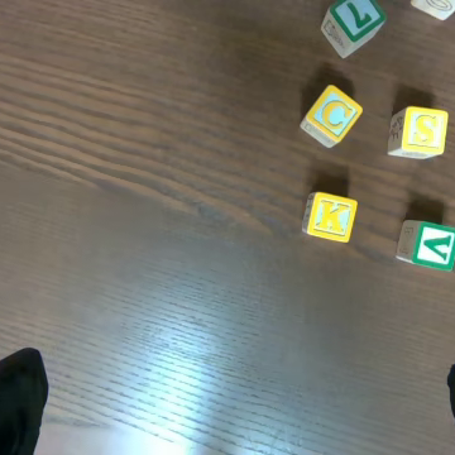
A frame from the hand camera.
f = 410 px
With the gripper opened to 0.02 meters, will the yellowish cube @ [330, 215] fit between the fingers? (Y/N) N
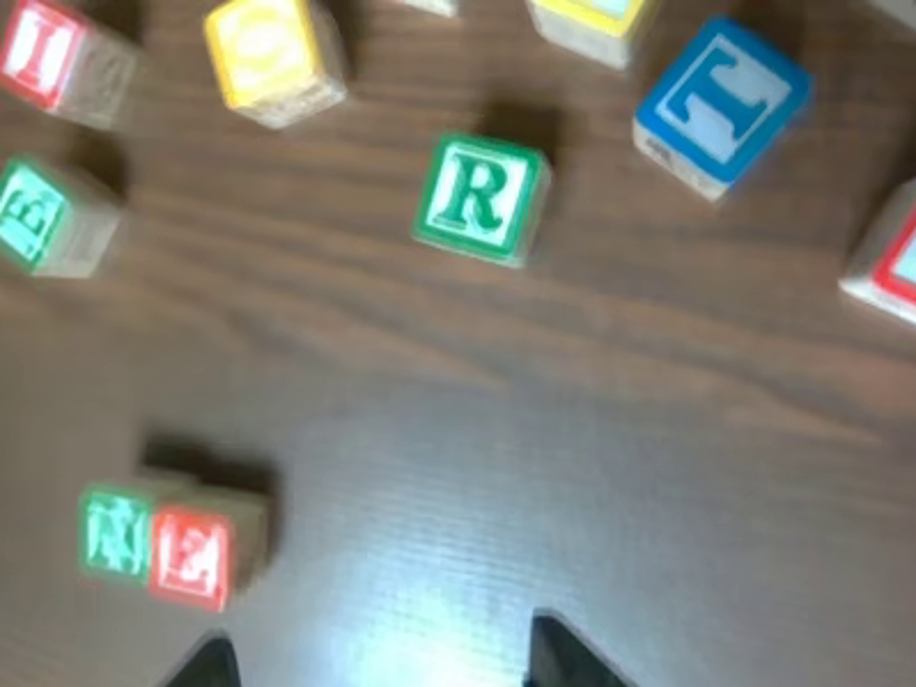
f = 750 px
With the gripper opened to 0.069 meters, will the green-lettered cube @ [487, 184] fit between the fingers? (Y/N) Y
